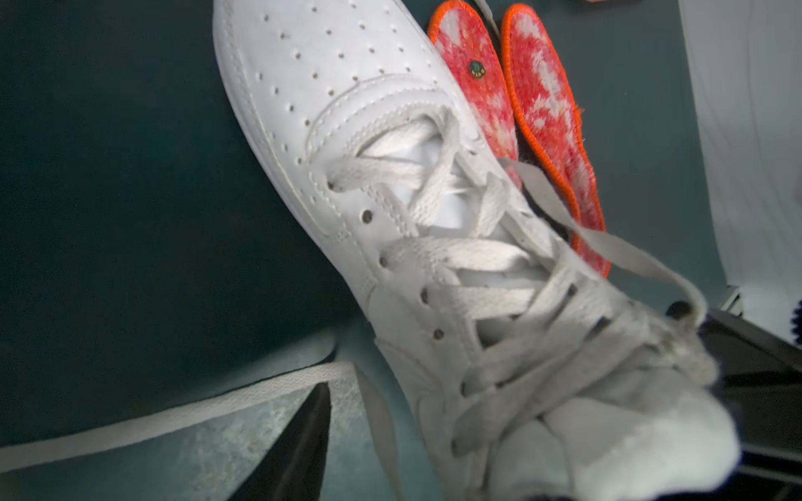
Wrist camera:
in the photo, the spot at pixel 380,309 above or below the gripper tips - above
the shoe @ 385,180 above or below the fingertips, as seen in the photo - above
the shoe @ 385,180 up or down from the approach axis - up
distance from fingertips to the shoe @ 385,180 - 7 centimetres
